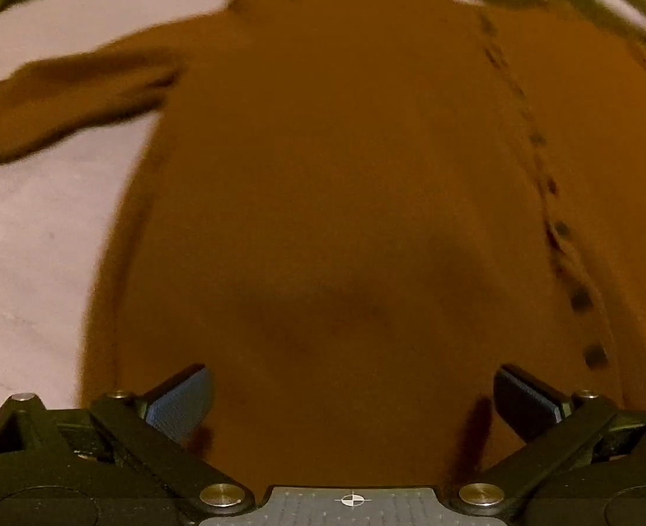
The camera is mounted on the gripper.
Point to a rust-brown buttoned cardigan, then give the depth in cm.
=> [350, 179], 23.0 cm
